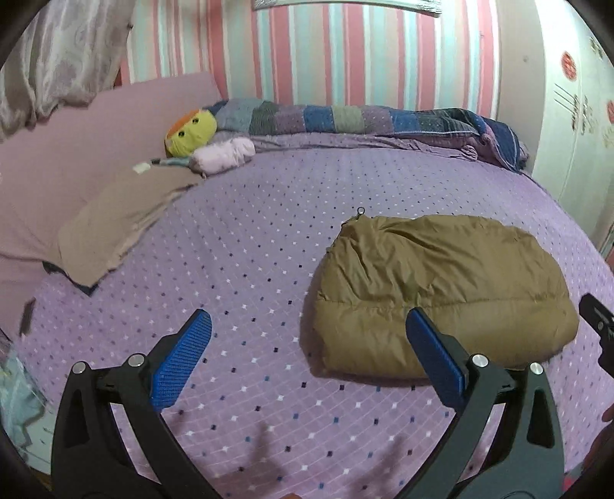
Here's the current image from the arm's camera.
Query: How far is the surface at [282, 301] from where the picture was taken? Give it in cm. Roughly is fine.
Result: 41 cm
Query: At what distance from the camera does the surface at [290, 245] appear? Give it in cm. Roughly is fine.
Result: 54 cm
Query: Which is the more faraway one, the surface at [355, 149] or the surface at [309, 310]?
Result: the surface at [355, 149]
Query: Between the surface at [222, 140] and the surface at [201, 212], what's closest to the camera?
Result: the surface at [201, 212]
Query: Please tell me the depth of the surface at [450, 356] as seen from the camera. Give it in cm. Roughly is fine.
Result: 7 cm
